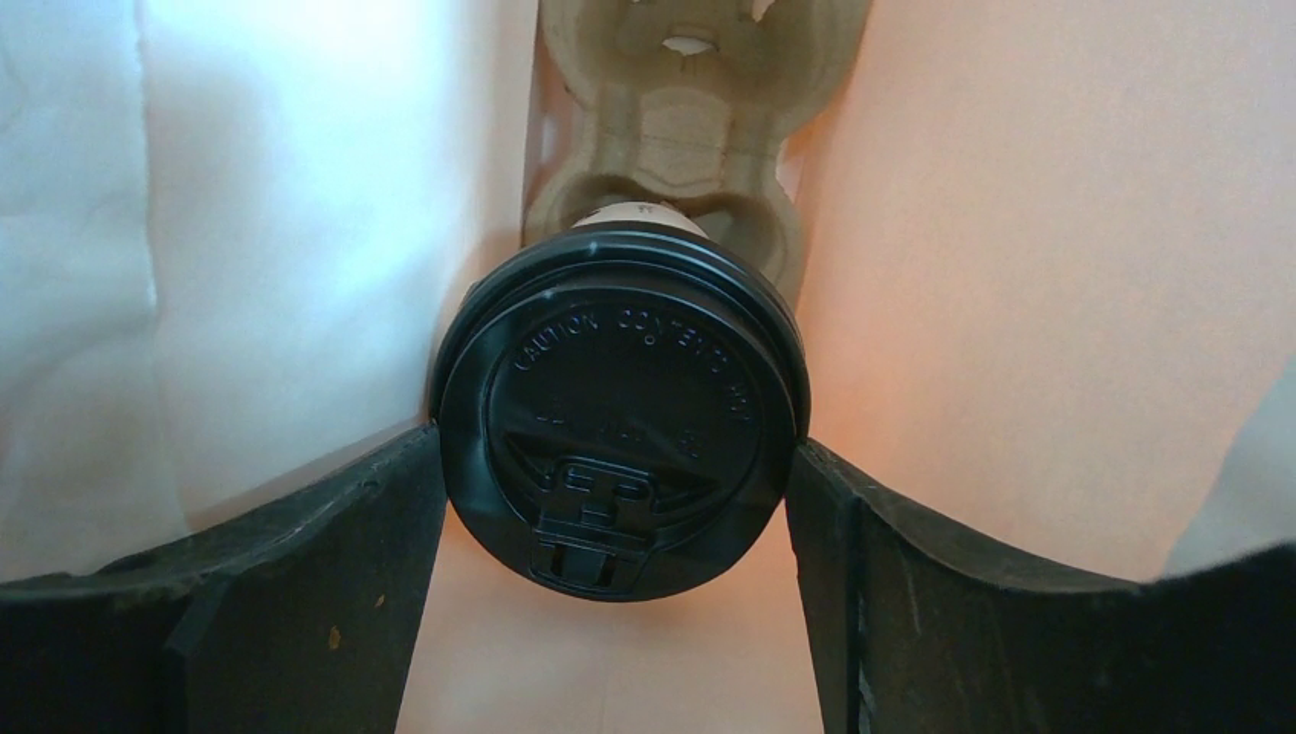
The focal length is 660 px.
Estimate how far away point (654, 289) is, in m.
0.118
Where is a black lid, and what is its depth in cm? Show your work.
Pixel: (622, 386)
Edges: (548, 587), (684, 231)
Size in pixels = √((684 − 548)² + (587 − 231)²) = 381 px
Actual size ≈ 8.0 cm
Depth = focal length × actual size ÷ size in pixels = 660 × 8.0 ÷ 381 = 13.9 cm
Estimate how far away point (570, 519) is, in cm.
13.6
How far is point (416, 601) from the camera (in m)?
0.127
